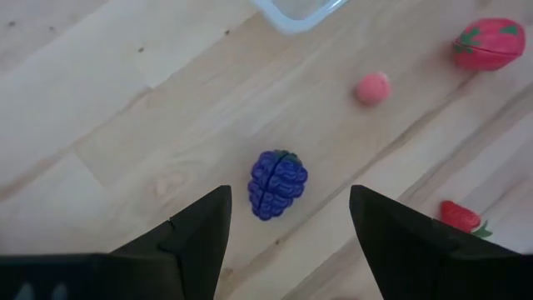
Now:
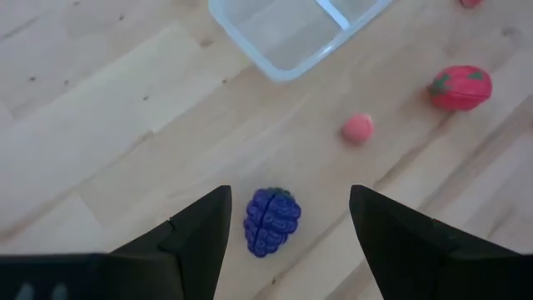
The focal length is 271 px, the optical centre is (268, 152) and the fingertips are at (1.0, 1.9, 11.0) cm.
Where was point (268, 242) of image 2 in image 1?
[273, 206]
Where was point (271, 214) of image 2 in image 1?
[278, 178]
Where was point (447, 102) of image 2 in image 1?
[472, 60]
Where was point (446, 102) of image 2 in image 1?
[471, 61]
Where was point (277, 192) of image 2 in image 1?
[284, 156]
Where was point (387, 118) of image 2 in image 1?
[405, 77]
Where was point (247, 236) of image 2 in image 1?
[252, 199]
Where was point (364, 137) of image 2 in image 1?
[378, 97]
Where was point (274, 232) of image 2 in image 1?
[280, 196]
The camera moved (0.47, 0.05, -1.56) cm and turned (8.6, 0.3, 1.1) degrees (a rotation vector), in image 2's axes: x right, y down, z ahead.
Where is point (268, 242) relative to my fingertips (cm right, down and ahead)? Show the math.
Same point in image 1: (273, 206)
Lens distortion: small
Without the rotation = (273, 206) rotated by (-8.6, -0.3, -1.1) degrees = (273, 250)
Disparity in y = 250 - 242 = 8 px, too small to triangulate
Depth by eye ≈ 23.5 cm
Right of the camera = (x - centre x) * depth / focal length = (268 - 268) * 23.5 / 271 = 0.0 cm
Down from the camera = (y - centre y) * depth / focal length = (242 - 152) * 23.5 / 271 = 7.8 cm
From the fingertips = (right, down, depth) - fingertips = (0.0, 7.8, 23.5) - (1.0, 1.9, 11.0) = (-1.0, 5.9, 12.5) cm
Between the fingers? no
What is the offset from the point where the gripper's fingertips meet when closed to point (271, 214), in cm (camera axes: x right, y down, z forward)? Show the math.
Same point in image 1: (278, 178)
Lens distortion: small
Without the rotation = (278, 178) rotated by (-8.6, -0.3, -1.1) degrees = (278, 220)
Disparity in x = 278 - 271 = 7 px, too small to triangulate
Depth by eye ≈ 23.1 cm
Right of the camera = (x - centre x) * depth / focal length = (271 - 268) * 23.1 / 271 = 0.3 cm
Down from the camera = (y - centre y) * depth / focal length = (214 - 152) * 23.1 / 271 = 5.3 cm
From the fingertips = (right, down, depth) - fingertips = (0.3, 5.3, 23.1) - (1.0, 1.9, 11.0) = (-0.7, 3.4, 12.1) cm
Between the fingers? no
